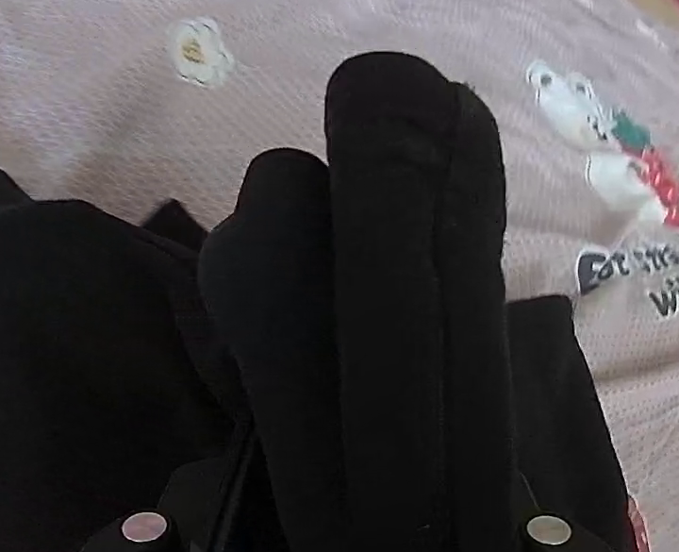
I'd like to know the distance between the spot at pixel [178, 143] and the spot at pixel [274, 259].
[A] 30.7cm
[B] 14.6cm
B
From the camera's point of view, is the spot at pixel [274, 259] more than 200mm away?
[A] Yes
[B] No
B
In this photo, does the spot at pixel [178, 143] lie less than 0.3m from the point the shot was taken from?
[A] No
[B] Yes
B
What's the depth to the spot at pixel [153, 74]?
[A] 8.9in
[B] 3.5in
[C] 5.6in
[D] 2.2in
A
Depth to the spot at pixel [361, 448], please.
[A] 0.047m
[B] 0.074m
B
